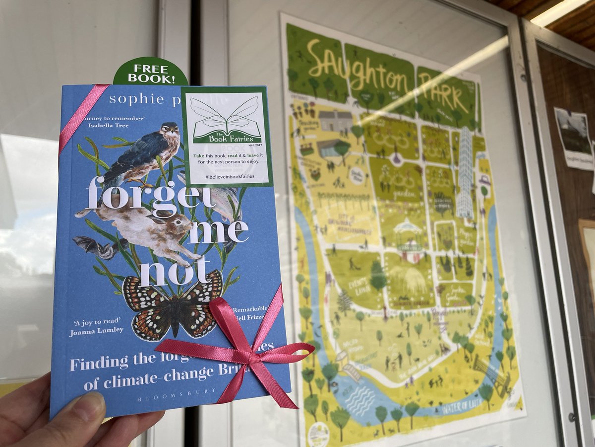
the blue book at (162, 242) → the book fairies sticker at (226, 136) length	7.8 cm
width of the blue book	13.2 cm
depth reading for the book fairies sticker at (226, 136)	36.0 cm
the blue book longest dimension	19.5 cm
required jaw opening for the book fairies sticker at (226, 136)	5.2 cm
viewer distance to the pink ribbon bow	33.3 cm
